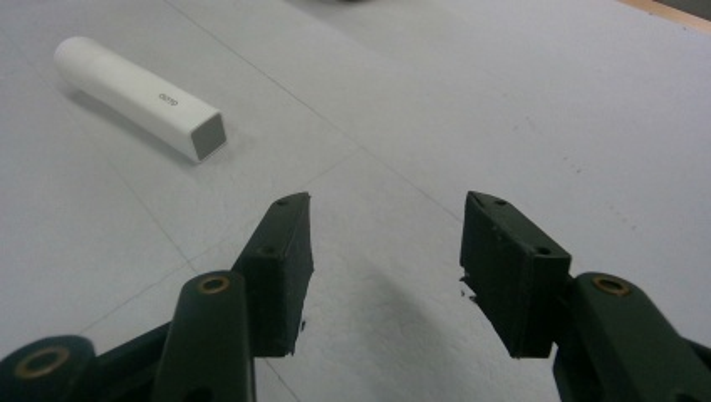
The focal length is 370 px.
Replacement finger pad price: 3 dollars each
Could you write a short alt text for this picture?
A robot gripper's two dark jaws reach over a pale surface marked with thin lines, with a white stick-like object lying nearby.
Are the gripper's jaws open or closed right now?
The gripper is open, with a clear gap between its jaws.
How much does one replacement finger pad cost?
3 dollars
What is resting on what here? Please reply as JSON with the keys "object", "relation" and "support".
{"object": "white stick-like object", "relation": "on", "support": "pale surface"}
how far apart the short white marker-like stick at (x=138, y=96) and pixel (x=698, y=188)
27.0 cm
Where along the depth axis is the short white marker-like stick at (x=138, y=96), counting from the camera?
15.7 cm
